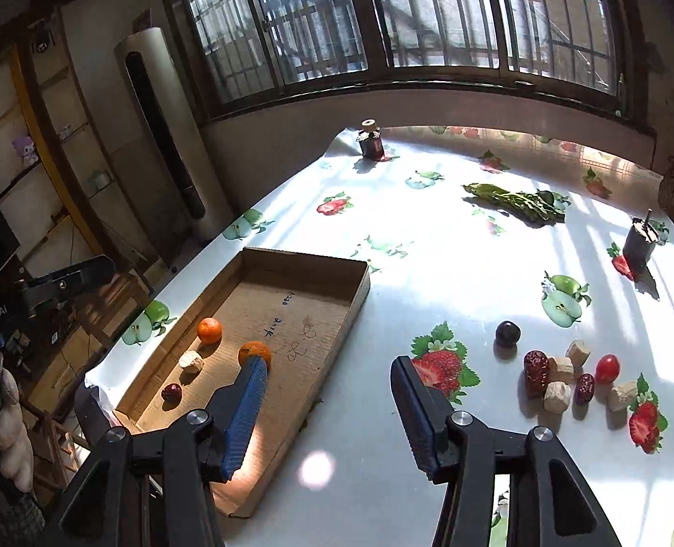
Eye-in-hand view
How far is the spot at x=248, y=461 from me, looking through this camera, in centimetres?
21.6 cm
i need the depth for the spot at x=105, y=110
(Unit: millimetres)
1199 mm
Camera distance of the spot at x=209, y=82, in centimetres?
163.6 cm
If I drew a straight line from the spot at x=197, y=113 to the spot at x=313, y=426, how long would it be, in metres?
2.180 m
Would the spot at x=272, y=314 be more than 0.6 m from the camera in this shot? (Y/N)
N
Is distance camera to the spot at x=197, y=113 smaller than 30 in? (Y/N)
N
